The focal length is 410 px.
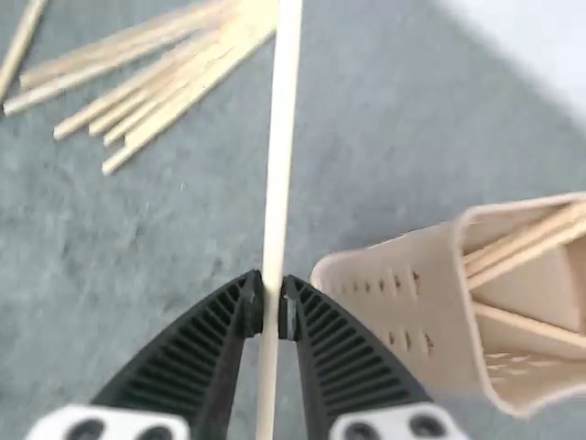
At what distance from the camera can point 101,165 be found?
0.871ft

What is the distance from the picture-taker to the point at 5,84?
0.258m

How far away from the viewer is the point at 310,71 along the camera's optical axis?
0.321m

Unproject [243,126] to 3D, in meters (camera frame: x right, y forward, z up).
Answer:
(-0.043, 0.297, 0.067)

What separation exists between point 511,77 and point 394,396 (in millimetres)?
381

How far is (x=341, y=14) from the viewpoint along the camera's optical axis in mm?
339

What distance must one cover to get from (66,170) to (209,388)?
0.225 m

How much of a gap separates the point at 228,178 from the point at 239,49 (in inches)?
3.90

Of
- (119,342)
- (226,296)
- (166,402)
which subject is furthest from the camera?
(119,342)

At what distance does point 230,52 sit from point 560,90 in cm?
30.3

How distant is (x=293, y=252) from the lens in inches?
11.43

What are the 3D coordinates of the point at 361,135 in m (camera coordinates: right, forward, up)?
(0.046, 0.324, 0.067)

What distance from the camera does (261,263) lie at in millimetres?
282

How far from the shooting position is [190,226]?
10.79 inches

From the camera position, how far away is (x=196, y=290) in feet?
0.876

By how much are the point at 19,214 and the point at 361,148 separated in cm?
23.3

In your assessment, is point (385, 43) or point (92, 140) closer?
point (92, 140)

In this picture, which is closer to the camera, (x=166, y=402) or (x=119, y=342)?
(x=166, y=402)

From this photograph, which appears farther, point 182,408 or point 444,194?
point 444,194

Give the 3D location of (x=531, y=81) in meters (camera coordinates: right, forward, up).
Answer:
(0.213, 0.386, 0.130)

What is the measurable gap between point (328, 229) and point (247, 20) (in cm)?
16.8

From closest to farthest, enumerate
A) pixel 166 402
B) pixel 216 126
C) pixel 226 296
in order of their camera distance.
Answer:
pixel 166 402
pixel 226 296
pixel 216 126

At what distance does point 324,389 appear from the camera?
0.087 metres
